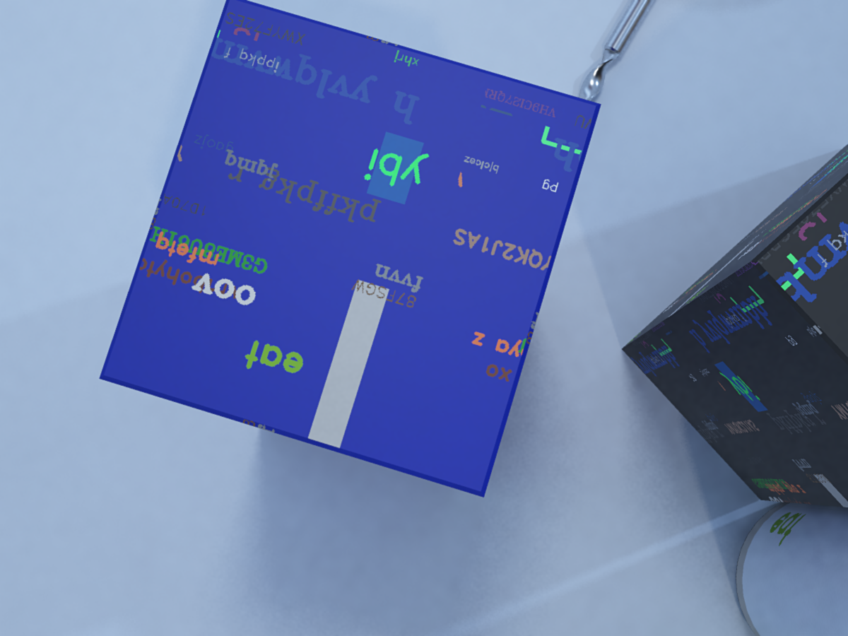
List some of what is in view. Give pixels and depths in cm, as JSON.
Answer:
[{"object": "box", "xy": [352, 244], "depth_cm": 21.6}]

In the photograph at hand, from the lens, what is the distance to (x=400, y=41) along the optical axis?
1.389 ft

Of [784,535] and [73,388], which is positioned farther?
[73,388]

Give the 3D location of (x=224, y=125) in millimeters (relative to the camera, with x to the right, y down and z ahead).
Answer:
(-34, -32, 218)

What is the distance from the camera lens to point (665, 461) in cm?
40.6

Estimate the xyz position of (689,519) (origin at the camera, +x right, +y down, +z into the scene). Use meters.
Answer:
(0.083, 0.063, 0.404)

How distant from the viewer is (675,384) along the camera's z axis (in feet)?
1.249

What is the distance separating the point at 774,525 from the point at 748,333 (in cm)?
12.0

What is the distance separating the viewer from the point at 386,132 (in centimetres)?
21.8

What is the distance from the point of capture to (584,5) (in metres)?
0.424

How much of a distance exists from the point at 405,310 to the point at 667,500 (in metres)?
0.214

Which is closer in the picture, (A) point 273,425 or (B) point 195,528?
(A) point 273,425

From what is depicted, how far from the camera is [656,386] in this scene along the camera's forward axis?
408 mm

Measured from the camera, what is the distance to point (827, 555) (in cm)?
31.5

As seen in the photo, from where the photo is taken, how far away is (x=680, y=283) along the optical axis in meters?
0.413

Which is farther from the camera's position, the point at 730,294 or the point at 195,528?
the point at 195,528

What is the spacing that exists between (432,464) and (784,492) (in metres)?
0.186

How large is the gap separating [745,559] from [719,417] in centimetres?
5.2
